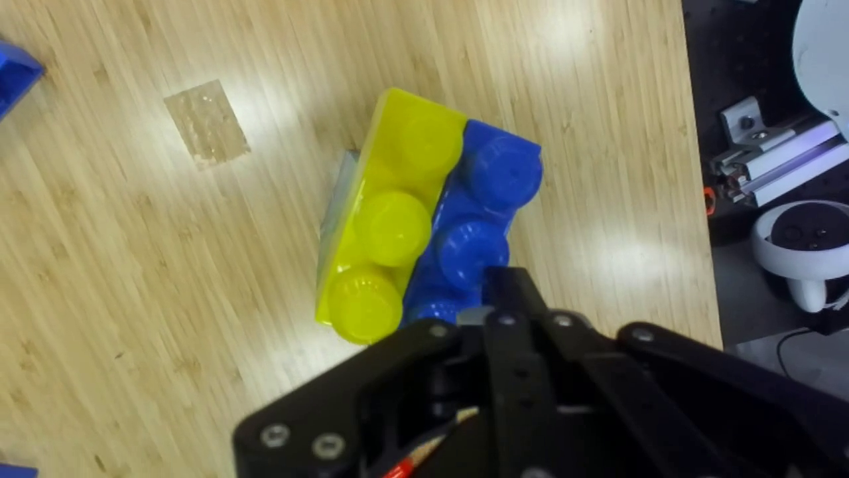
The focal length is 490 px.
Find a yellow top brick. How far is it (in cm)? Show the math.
Pixel: (411, 151)
Edge pixels: (342, 336), (428, 101)
Size in pixels = √((428 - 342)² + (336 - 101)²) = 250 px
Real size ≈ 8.7 cm
Distance from the camera = focal length × real size / size in pixels = 490 × 8.7 / 250 = 17.1 cm
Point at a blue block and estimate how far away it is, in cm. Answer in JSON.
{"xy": [493, 181], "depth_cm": 16.9}
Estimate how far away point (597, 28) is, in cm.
35.2
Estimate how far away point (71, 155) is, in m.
0.31
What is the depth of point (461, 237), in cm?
17.3
